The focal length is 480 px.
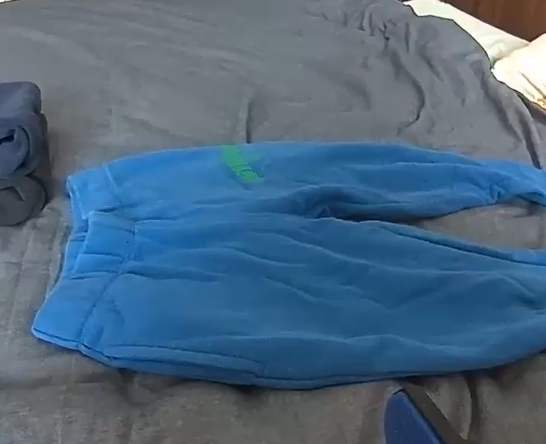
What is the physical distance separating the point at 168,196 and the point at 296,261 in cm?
14.9

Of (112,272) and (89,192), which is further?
(89,192)

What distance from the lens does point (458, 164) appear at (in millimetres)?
563

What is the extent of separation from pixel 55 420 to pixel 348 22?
3.719 feet

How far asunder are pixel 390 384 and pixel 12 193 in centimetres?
37.4

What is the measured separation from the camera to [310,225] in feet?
1.351

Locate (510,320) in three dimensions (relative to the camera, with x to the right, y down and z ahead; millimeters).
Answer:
(193, 73, 339)

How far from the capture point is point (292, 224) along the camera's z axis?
412 mm

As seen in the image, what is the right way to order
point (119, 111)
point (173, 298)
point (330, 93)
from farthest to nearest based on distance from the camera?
point (330, 93), point (119, 111), point (173, 298)

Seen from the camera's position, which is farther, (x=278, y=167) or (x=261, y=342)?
(x=278, y=167)

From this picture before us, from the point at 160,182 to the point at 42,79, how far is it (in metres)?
0.435

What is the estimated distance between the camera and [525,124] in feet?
2.248

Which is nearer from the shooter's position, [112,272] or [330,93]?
[112,272]

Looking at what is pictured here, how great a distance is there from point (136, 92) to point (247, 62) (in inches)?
9.18

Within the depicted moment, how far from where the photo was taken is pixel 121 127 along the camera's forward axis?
587 mm

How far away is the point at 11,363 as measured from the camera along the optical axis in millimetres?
282

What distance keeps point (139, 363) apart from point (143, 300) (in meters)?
0.048

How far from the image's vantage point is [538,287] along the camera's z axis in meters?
0.363

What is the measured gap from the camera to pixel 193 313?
0.318m

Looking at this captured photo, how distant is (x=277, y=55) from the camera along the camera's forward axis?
0.878 m

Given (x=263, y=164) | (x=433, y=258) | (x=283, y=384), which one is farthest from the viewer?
(x=263, y=164)

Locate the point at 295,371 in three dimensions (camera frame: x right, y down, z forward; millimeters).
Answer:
(16, 93, 289)

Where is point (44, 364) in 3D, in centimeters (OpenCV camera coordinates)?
(-15.5, 9.7, 28.6)
